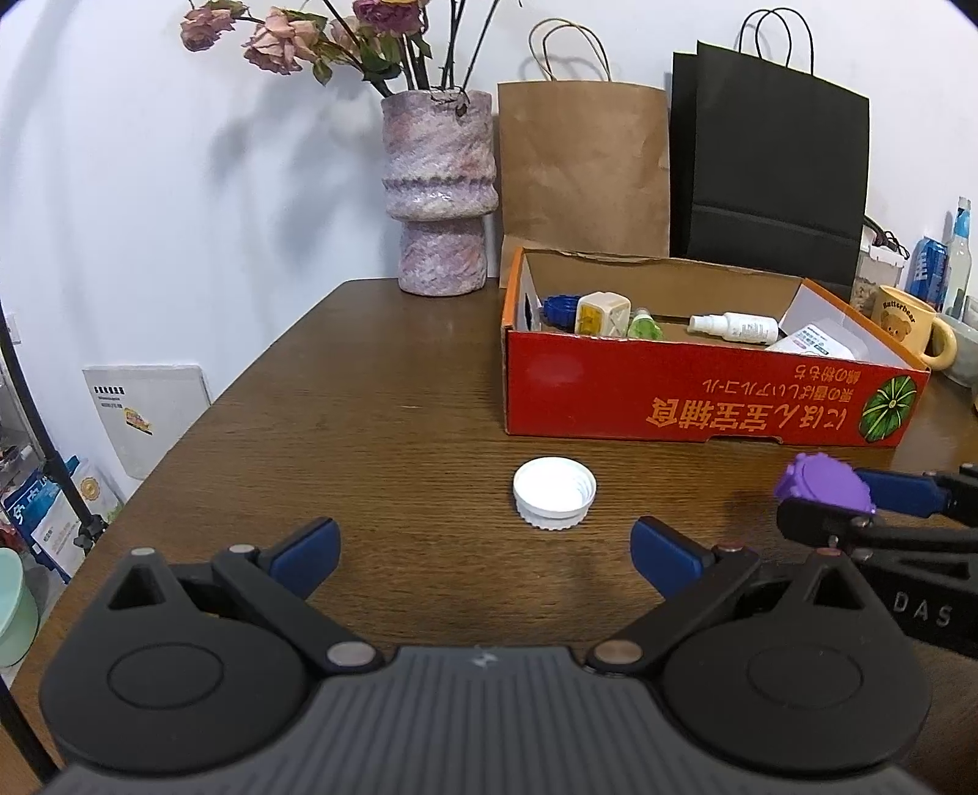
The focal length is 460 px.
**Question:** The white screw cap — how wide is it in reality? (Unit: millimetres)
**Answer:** 42

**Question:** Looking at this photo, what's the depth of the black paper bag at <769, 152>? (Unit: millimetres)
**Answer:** 385

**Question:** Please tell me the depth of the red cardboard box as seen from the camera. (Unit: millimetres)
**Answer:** 253

